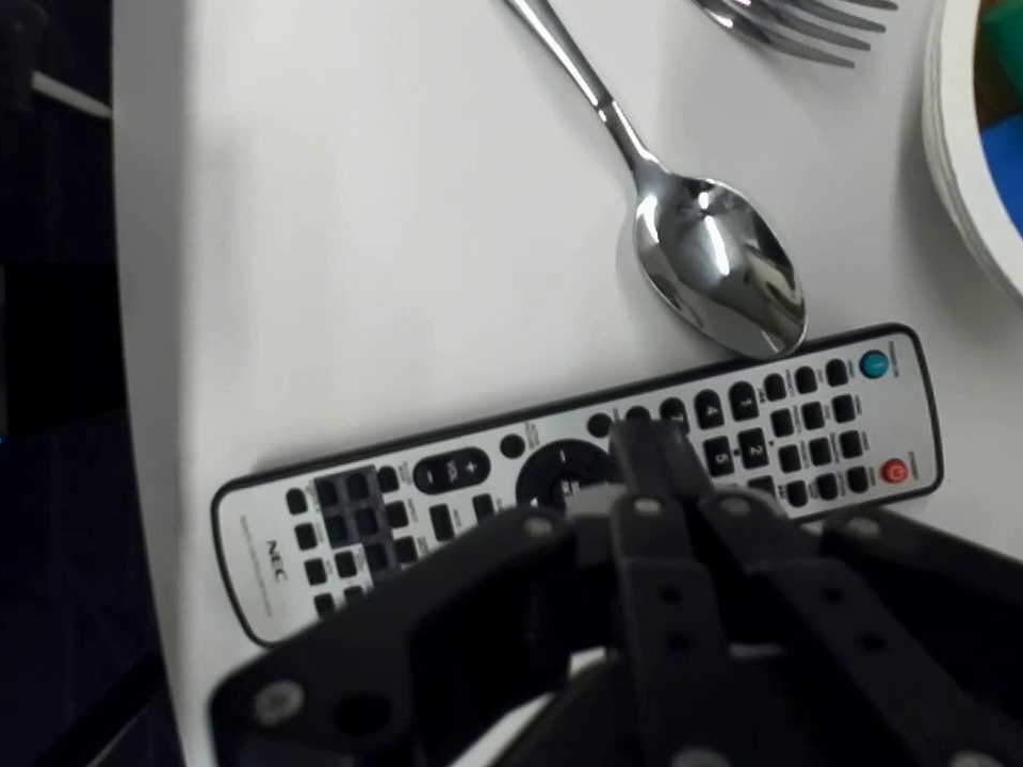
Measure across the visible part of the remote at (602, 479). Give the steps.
Real size: about 20.7 cm
Opposite edges: (220, 567), (934, 403)
Size in pixels = sqrt((934 - 220)^2 + (567 - 403)^2) = 733 px
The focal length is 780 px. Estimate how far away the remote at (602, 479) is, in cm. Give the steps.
Distance = focal length * real size / size in pixels = 780 * 20.7 / 733 = 22.0 cm
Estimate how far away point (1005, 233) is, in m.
0.177
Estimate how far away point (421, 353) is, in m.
0.239
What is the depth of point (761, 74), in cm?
23.0
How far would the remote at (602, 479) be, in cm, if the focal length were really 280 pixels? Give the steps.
Distance = focal length * real size / size in pixels = 280 * 20.7 / 733 = 7.9 cm
